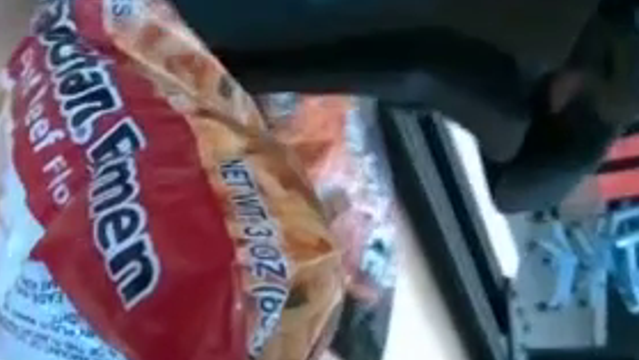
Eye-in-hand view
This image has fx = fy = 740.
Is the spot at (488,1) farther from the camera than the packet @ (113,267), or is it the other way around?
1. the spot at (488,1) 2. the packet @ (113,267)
1
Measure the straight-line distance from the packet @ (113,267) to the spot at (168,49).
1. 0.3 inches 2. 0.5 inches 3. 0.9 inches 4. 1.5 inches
4
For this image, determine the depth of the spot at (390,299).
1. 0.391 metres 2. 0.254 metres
1
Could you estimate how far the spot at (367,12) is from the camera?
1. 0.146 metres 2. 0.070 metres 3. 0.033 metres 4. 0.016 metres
1
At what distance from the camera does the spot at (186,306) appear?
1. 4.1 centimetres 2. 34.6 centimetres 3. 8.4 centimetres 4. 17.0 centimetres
3
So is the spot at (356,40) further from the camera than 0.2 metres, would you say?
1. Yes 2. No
2
